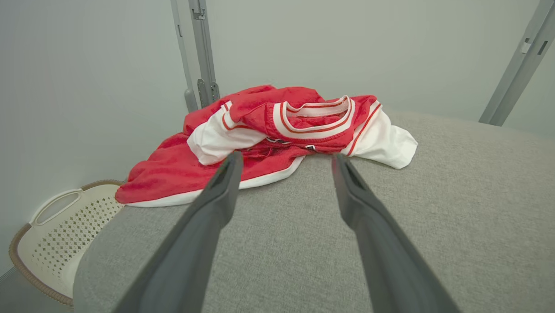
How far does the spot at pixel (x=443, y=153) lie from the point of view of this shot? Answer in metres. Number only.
0.314

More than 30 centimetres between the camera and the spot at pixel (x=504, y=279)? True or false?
false

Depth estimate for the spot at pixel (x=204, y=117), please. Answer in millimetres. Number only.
341

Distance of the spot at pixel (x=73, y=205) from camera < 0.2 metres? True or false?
false

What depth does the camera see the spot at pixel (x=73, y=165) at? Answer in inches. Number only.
20.7

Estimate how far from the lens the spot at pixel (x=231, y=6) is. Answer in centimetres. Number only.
72.4

